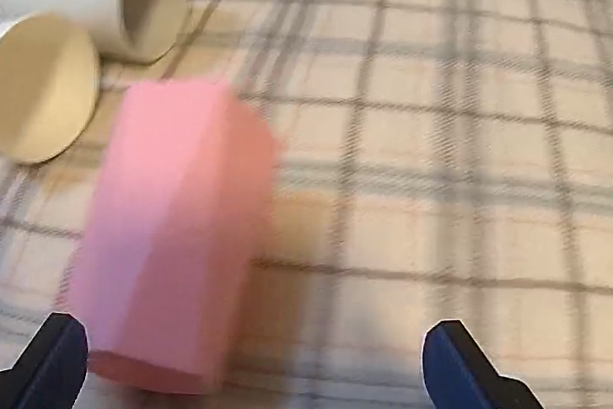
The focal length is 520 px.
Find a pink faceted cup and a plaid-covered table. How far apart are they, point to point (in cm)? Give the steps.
Pink faceted cup: pixel (174, 232), depth ≈ 15.2 cm
Plaid-covered table: pixel (468, 124), depth ≈ 23.7 cm
Difference across the image ≈ 13.4 cm
Depth difference = 23.7 - 15.2 = 8.5 cm
Straight-line distance = sqrt(difference across the image^2 + depth difference^2) = sqrt(13.4^2 + 8.5^2) = 15.9 cm
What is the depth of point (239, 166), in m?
0.173
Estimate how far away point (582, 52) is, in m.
0.264
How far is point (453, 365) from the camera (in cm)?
9.5
